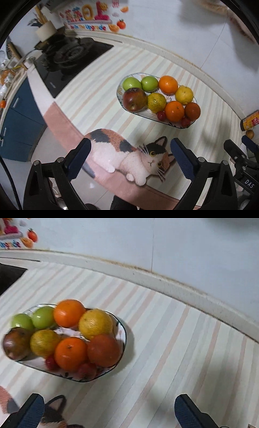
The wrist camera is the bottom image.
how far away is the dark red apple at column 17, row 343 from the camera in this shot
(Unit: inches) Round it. 10 inches
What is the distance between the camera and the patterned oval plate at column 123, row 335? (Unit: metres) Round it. 0.31 metres
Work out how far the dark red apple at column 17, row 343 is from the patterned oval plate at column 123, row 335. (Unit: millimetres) 200 millimetres
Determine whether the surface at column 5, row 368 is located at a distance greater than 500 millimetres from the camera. no
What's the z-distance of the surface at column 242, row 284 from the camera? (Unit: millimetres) 284 millimetres
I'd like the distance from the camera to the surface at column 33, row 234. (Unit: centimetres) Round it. 46 centimetres
